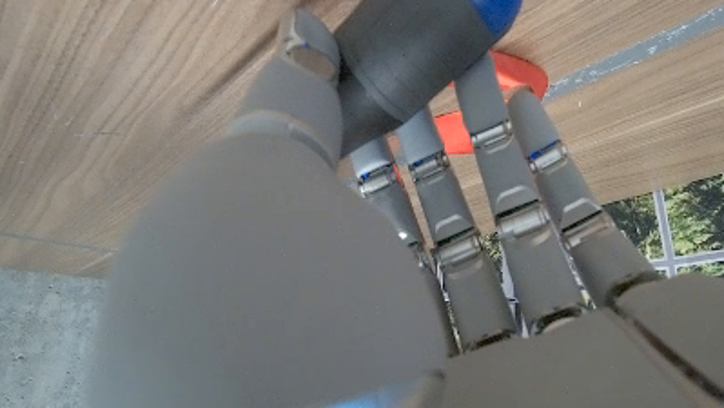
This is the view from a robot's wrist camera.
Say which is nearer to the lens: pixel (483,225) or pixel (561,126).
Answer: Pixel (561,126)
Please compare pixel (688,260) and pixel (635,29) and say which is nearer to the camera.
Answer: Pixel (635,29)
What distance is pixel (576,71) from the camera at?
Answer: About 0.269 m
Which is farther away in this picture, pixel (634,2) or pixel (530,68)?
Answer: Pixel (530,68)
